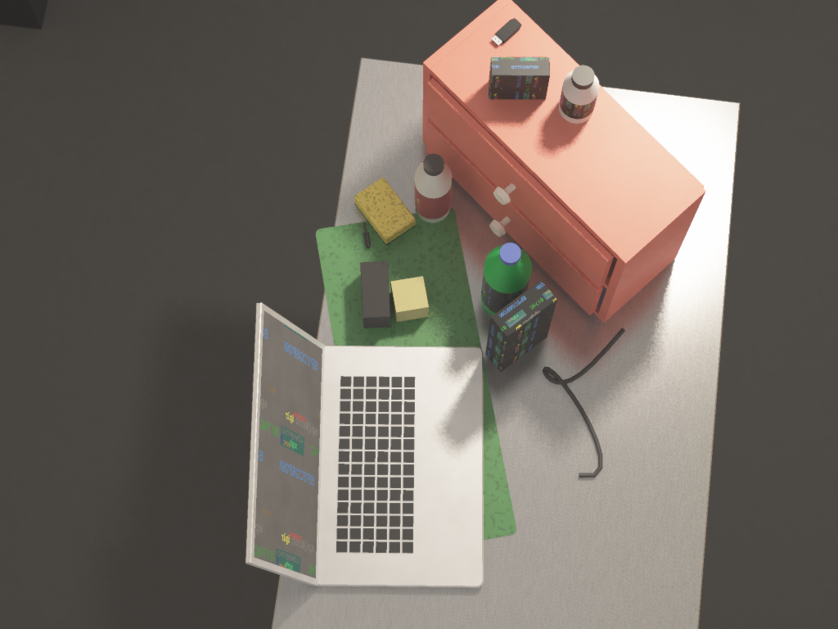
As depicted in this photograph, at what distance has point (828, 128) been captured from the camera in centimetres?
349.3

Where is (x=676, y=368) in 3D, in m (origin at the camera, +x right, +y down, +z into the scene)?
(0.387, 0.082, 2.455)

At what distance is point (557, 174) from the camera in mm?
2250

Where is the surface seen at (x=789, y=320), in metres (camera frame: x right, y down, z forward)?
(0.763, 0.013, 3.365)

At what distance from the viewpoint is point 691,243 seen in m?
2.514

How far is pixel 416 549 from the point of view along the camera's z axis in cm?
236.0

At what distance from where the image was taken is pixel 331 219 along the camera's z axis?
3.431 metres

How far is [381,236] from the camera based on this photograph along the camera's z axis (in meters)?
2.496

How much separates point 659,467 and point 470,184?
50.9 cm

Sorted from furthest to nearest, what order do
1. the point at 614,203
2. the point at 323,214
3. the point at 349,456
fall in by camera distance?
the point at 323,214 > the point at 349,456 > the point at 614,203

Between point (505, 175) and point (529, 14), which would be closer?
point (505, 175)

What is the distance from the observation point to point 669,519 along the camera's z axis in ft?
7.830

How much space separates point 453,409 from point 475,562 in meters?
0.229

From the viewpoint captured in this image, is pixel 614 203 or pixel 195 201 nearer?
pixel 614 203

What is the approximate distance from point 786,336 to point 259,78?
1.242 metres

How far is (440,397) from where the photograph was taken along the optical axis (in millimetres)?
2428

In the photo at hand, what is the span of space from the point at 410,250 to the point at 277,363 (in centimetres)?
33.7
